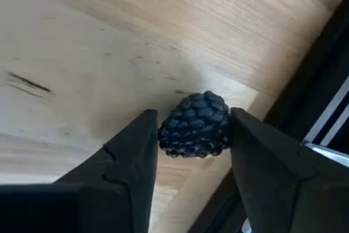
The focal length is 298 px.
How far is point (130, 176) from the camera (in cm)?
6.2
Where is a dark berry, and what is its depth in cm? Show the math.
Location: (195, 124)
Opposite edges: (194, 94), (194, 157)
Apparent size = 157 - 94 = 63 px
Real size ≈ 2.2 cm
Distance from the camera = focal length * real size / apparent size = 298 * 2.2 / 63 = 10.4 cm
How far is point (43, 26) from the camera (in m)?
0.08
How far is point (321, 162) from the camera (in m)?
0.07
